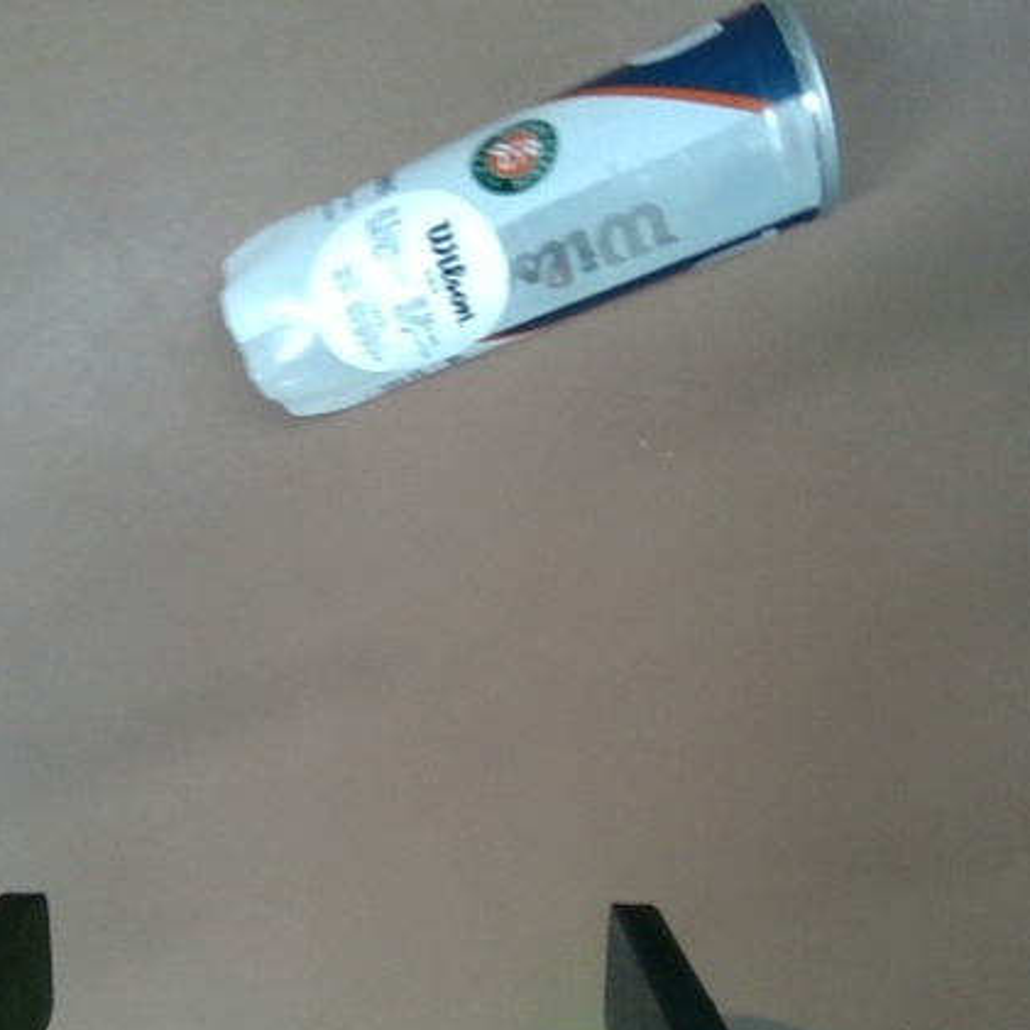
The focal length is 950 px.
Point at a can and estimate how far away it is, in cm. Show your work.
Location: (678, 160)
Edges: (244, 358), (826, 91)
Size in the image = √((826 − 244)² + (358 − 91)²) = 640 px
True size ≈ 20.9 cm
Distance from the camera = focal length × true size ÷ size in the image = 950 × 20.9 ÷ 640 = 31.0 cm
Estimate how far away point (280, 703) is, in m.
0.497
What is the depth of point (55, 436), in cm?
45.4
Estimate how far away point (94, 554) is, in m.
0.478
